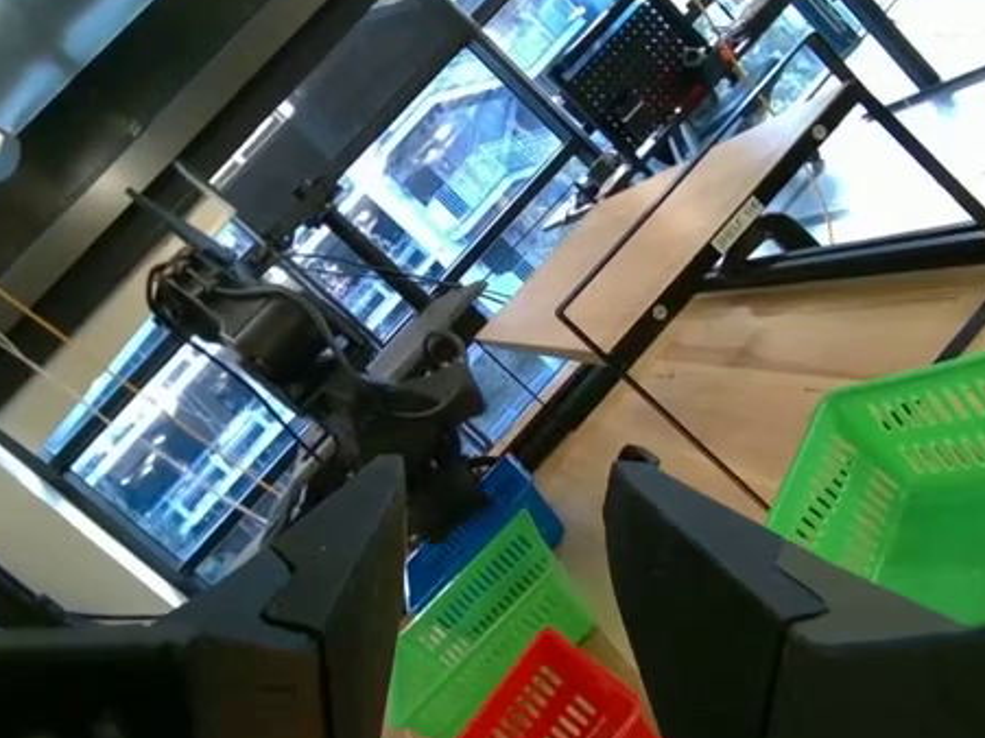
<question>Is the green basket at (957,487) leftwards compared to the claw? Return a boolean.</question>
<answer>false</answer>
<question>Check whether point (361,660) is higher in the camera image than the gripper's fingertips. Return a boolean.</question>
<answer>false</answer>
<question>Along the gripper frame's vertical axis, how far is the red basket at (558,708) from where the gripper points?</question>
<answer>down: 265 millimetres</answer>
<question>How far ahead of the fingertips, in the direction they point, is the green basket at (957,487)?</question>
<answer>about 184 millimetres</answer>
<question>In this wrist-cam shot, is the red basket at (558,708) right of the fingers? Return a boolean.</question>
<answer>true</answer>
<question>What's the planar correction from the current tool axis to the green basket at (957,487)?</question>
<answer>right: 223 millimetres; down: 110 millimetres</answer>
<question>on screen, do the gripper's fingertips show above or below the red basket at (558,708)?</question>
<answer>above</answer>
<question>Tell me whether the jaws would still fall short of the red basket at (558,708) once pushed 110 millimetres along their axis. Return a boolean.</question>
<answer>true</answer>
